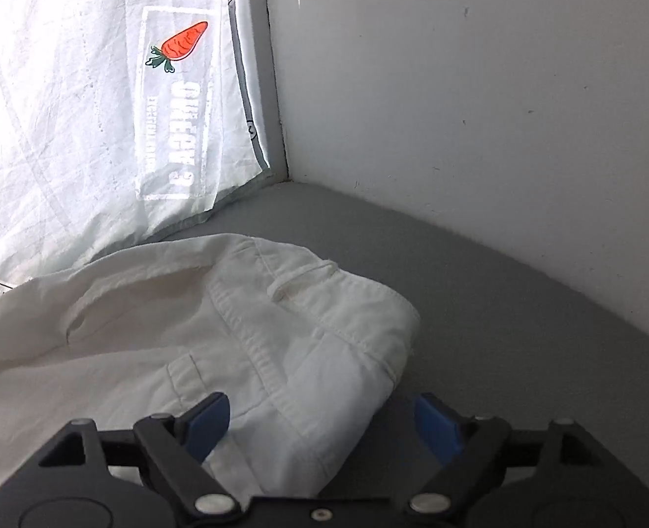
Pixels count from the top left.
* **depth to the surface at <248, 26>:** 36.4 centimeters
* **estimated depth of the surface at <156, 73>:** 31.1 centimeters
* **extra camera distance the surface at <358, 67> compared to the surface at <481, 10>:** 11.6 centimeters
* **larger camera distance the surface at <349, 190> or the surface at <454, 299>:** the surface at <349, 190>
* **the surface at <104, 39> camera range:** 26.1 centimeters
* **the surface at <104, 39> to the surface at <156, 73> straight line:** 7.1 centimeters
